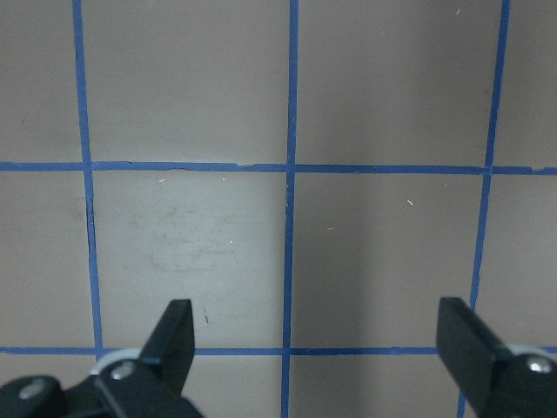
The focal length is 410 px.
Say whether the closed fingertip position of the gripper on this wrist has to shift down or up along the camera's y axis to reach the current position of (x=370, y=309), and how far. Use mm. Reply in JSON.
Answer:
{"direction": "down", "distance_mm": 93}

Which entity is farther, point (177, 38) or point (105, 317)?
point (105, 317)

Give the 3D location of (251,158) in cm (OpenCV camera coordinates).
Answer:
(-4.0, -5.9, 48.3)

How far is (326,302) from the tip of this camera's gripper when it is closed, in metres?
0.373

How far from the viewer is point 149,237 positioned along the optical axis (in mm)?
497

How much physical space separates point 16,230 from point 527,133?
0.627 m

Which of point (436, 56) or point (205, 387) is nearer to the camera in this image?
point (436, 56)

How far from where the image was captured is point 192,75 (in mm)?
463

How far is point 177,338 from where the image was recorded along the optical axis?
0.123 metres

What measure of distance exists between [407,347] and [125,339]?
0.367 metres

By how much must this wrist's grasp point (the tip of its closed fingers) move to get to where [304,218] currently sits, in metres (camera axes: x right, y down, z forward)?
(0.011, -0.026, 0.340)

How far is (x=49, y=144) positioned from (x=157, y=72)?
5.99 inches

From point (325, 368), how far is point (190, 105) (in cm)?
37.4

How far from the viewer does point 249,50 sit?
0.460 meters

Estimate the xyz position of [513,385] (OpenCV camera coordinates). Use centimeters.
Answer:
(5.2, 4.0, 9.2)

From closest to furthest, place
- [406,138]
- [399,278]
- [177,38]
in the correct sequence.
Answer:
[177,38]
[406,138]
[399,278]

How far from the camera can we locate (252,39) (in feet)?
1.501

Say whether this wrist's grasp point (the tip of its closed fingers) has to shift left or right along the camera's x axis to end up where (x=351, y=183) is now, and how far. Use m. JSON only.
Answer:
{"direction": "right", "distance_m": 0.068}

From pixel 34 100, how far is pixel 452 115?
0.483 m

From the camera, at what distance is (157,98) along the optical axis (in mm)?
466

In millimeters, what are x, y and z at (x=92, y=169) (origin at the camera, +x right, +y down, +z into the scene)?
(-227, -45, 479)

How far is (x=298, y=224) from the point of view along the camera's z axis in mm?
500

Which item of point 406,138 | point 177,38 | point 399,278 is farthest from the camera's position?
point 399,278

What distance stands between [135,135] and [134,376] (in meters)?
0.420

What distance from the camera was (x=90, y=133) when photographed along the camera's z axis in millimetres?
471

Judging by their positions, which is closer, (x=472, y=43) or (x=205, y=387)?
(x=472, y=43)

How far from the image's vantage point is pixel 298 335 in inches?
20.79
